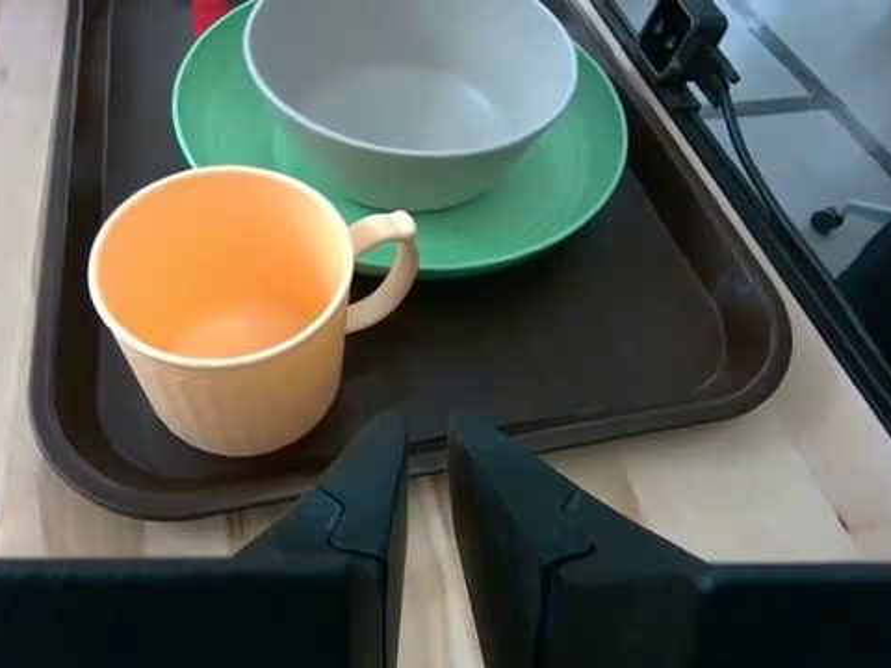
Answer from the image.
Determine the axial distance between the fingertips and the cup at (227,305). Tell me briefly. The approach depth from the fingertips to the cup at (227,305) is about 15.3 cm.
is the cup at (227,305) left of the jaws Yes.
